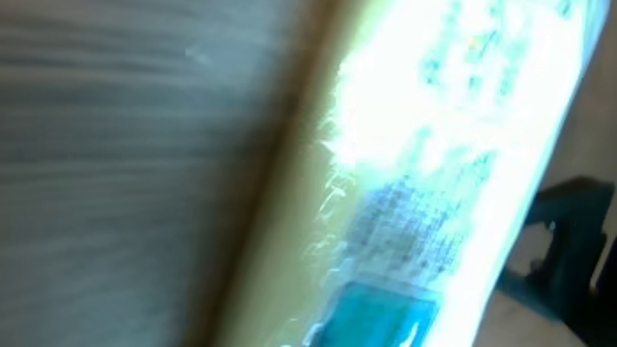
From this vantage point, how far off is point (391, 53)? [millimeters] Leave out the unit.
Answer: 135
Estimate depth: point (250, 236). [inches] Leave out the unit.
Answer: 6
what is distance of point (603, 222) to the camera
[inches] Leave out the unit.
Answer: 10
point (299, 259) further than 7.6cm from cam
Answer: Yep
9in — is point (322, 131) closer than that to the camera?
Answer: Yep
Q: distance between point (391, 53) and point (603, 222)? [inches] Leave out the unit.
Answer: 7
